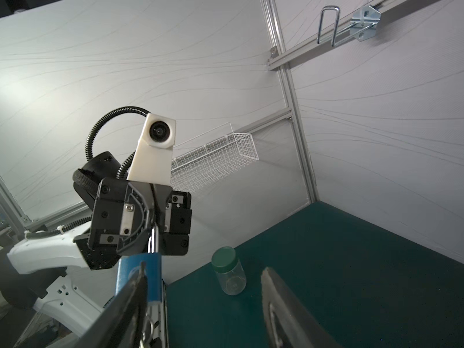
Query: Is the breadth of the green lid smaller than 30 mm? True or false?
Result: false
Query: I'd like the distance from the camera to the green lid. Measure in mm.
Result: about 592 mm
